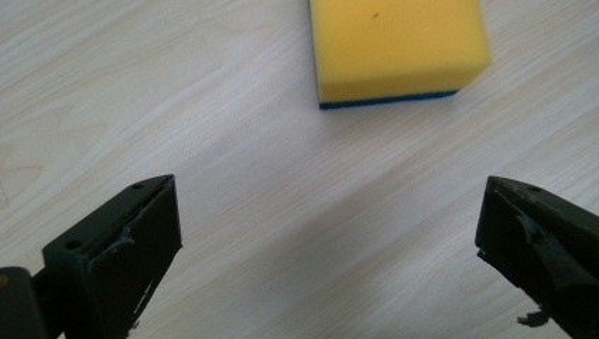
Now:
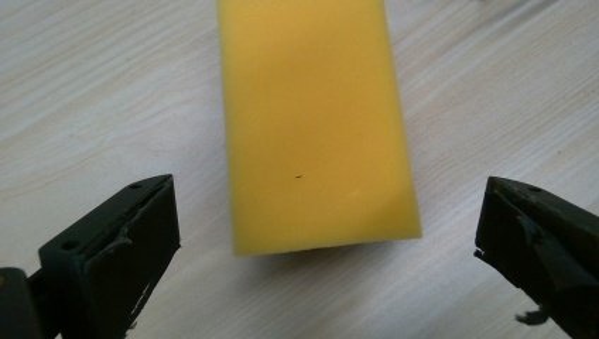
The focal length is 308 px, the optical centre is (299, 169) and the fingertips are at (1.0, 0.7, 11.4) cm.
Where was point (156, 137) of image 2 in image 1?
[234, 19]
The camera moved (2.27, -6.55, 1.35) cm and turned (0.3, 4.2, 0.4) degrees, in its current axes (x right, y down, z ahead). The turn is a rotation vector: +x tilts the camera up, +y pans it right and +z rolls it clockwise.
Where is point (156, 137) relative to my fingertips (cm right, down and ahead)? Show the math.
Same point in image 1: (234, 19)
Lens distortion: small
With the camera's turn undone = (234, 19) rotated by (-0.3, -4.2, -0.4) degrees = (209, 19)
Parallax in y = 19 - 137 = -118 px
Pixels from centre = 19 - 169 = -150 px
Depth = (focal length * move down - pixels from centre * move ahead) / parallax = (308 * (-6.55) - (-150) * 1.35) / (-118) = (-2017.4 - (-202.5)) / (-118) = -1814.9 / (-118) = 15.4 cm
Right of the camera = (x - centre x) * depth / focal length = (156 - 299) * 15.4 / 308 = -7.2 cm
Down from the camera = (y - centre y) * depth / focal length = (137 - 169) * 15.4 / 308 = -1.6 cm
Offset = (right, down, depth) - fingertips = (-7.2, -1.6, 15.4) - (1.0, 0.7, 11.4) = (-8.2, -2.3, 4.0) cm
Would closing now pinch that exact spot? no
